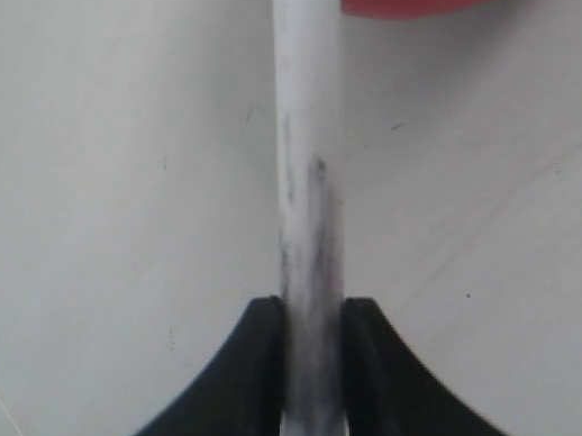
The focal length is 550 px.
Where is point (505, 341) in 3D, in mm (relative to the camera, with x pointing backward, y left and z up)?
(-233, -90, -51)

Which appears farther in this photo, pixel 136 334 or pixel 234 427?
pixel 136 334

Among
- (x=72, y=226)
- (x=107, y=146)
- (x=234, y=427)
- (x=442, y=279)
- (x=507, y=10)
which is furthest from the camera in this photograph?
(x=72, y=226)

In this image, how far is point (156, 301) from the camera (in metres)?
0.364

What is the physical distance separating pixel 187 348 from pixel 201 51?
0.605 feet

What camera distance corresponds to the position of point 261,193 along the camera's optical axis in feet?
0.949

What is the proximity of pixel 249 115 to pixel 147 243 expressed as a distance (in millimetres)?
122

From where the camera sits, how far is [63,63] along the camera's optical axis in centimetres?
35.8

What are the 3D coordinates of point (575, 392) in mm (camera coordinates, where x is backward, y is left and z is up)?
(-222, -113, -69)

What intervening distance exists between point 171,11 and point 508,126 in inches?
7.30

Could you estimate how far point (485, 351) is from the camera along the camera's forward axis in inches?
9.41

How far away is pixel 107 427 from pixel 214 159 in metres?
0.253

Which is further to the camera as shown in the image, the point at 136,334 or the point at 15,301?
the point at 15,301

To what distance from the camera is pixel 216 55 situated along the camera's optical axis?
283 millimetres

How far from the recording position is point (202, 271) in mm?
331

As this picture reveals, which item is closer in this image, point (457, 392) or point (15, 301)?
point (457, 392)

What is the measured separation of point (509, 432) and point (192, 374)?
19.7cm

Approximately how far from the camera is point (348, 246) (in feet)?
0.872

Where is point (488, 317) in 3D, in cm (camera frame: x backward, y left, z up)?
(-23.4, -8.3, -4.2)

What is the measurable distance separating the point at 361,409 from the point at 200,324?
26.3 cm

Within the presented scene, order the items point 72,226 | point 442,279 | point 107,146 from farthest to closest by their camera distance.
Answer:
point 72,226, point 107,146, point 442,279

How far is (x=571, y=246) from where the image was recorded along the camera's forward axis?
208 mm

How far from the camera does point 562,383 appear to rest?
0.224 m
